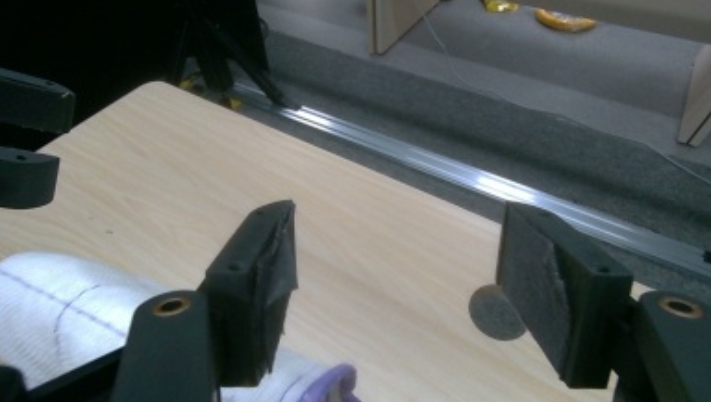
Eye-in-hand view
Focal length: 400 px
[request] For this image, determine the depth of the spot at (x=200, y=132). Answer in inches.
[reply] The depth is 19.5 inches.
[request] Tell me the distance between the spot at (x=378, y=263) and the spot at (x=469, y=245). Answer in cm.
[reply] Looks like 8.7 centimeters.
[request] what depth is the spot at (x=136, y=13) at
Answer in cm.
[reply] Depth: 120.9 centimeters.
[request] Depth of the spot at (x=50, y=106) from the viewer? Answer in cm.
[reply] Roughly 19.4 centimeters from the viewpoint.
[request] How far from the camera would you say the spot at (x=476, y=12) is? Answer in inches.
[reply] Looks like 74.5 inches.
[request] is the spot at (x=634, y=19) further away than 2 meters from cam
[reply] Nope.
